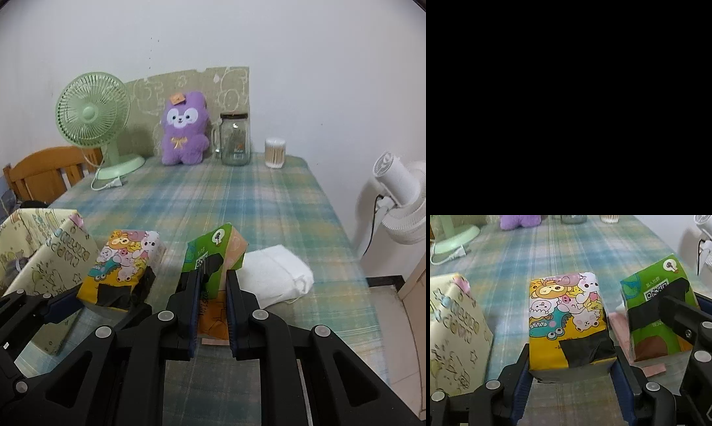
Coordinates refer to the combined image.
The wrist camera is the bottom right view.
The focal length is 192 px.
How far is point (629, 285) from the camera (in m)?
0.148
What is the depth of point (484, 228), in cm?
54.1
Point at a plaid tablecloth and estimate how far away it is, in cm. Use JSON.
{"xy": [588, 244], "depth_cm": 40.0}
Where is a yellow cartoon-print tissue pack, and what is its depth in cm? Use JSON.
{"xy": [569, 323], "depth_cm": 11.5}
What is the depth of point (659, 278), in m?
0.126
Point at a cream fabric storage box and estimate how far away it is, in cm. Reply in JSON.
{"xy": [445, 328], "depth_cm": 11.9}
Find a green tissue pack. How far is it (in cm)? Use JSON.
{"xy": [658, 309], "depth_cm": 12.2}
